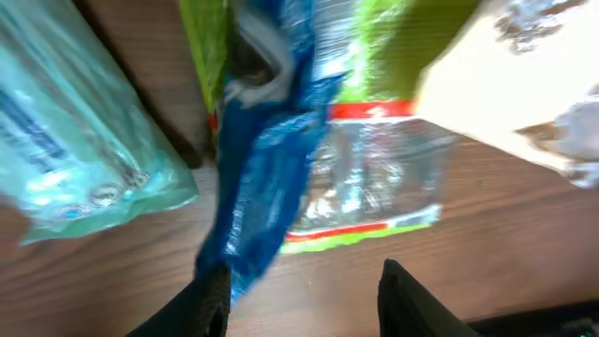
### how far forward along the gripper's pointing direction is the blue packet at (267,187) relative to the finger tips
0.026 metres

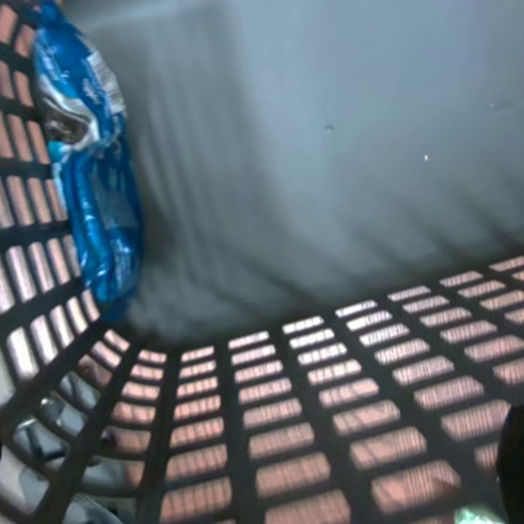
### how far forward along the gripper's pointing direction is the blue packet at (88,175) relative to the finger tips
0.199 metres

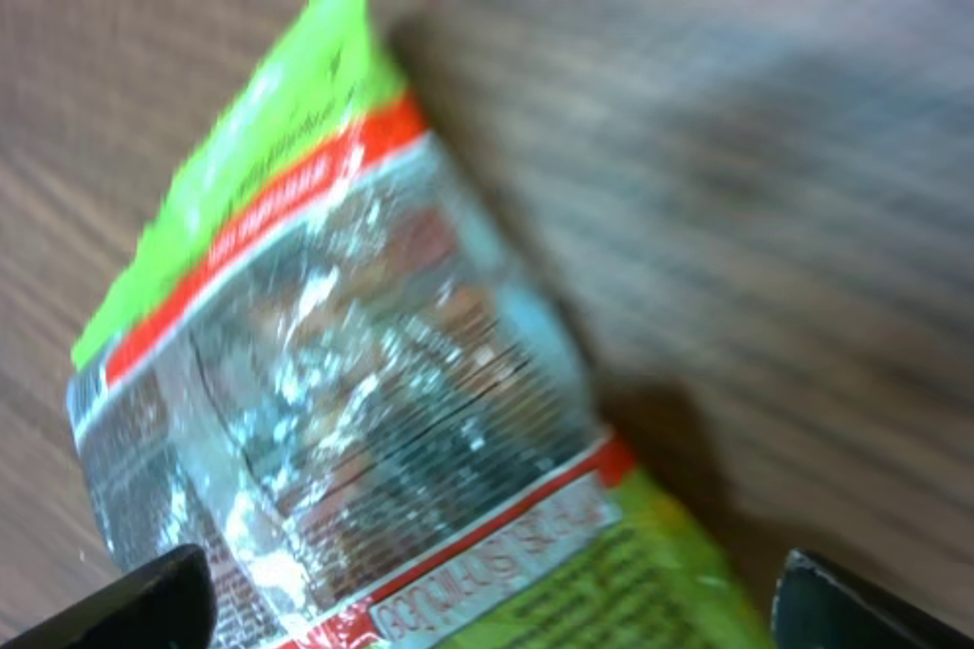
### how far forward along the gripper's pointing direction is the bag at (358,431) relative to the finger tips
0.032 metres

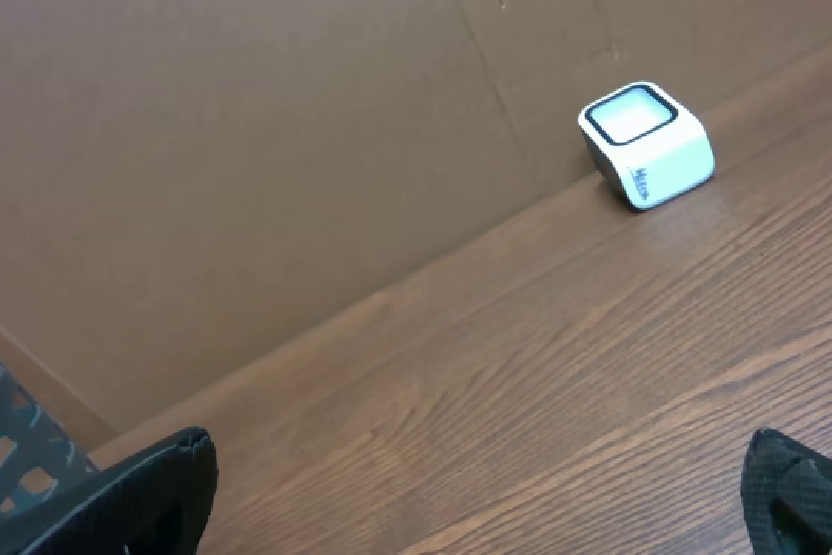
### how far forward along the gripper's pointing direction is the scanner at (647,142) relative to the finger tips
0.411 metres

